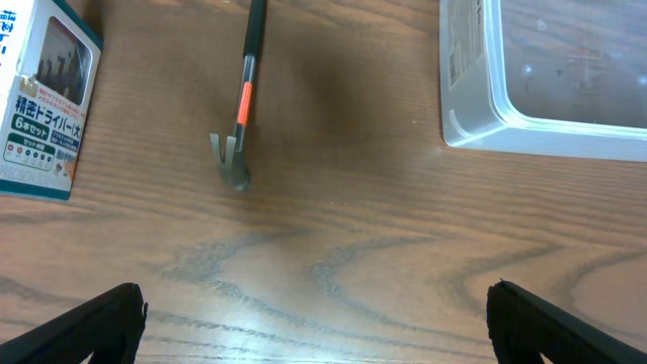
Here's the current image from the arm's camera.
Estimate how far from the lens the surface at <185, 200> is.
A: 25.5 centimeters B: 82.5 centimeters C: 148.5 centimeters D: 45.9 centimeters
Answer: A
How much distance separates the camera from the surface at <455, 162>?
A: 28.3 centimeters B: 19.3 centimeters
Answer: A
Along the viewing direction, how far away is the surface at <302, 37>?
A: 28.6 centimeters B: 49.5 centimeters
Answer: A
